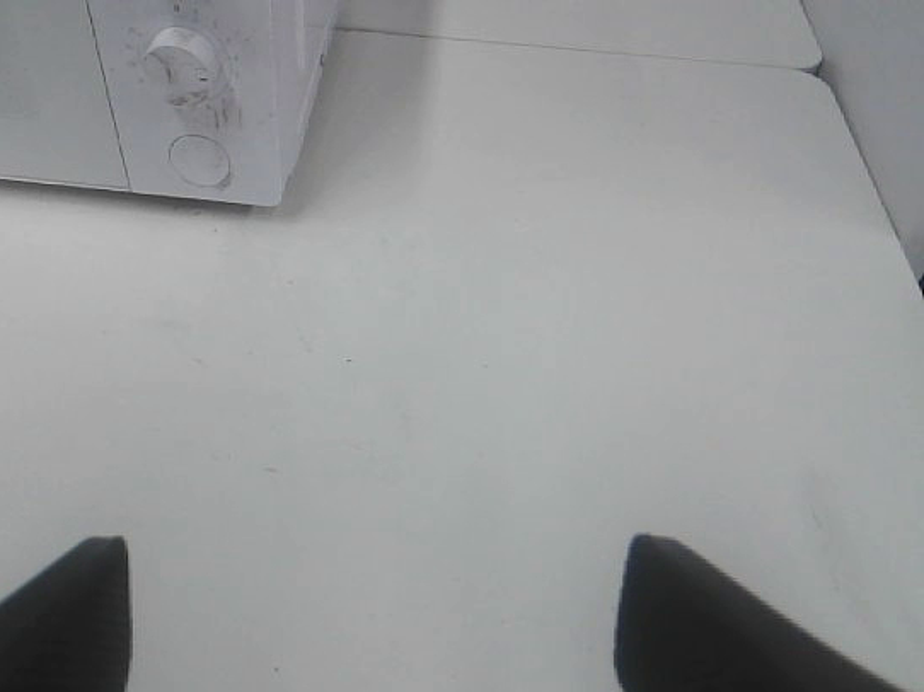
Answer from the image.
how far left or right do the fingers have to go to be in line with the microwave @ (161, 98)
left 11.0 cm
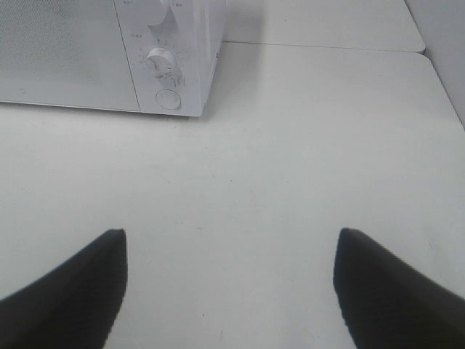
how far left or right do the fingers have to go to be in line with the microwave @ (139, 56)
left 11.1 cm
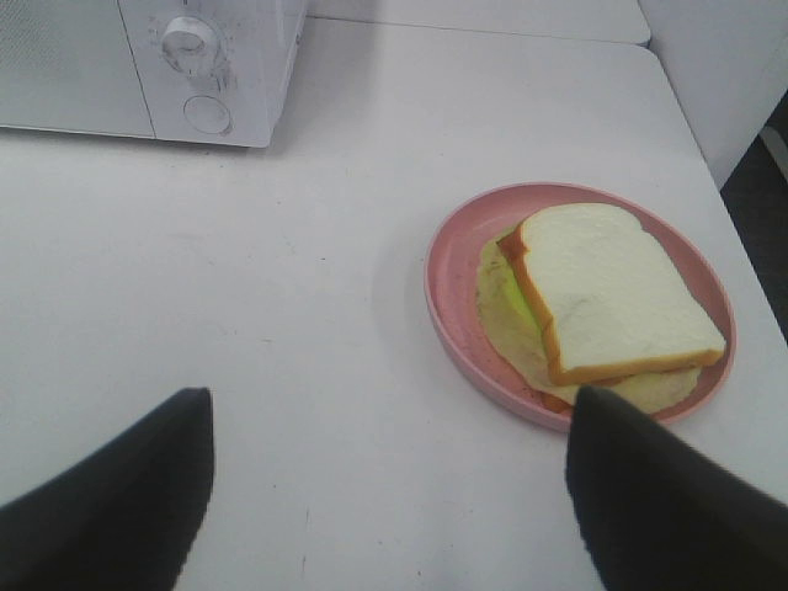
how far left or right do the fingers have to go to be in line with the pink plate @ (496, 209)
right 8.8 cm
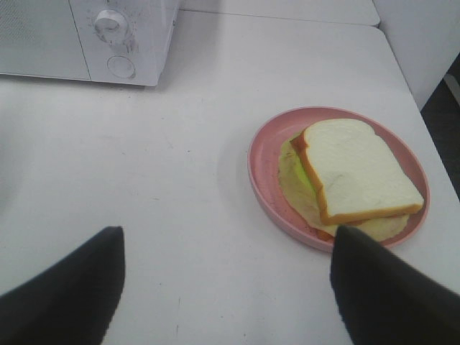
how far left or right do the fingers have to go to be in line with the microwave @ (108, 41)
left 14.0 cm
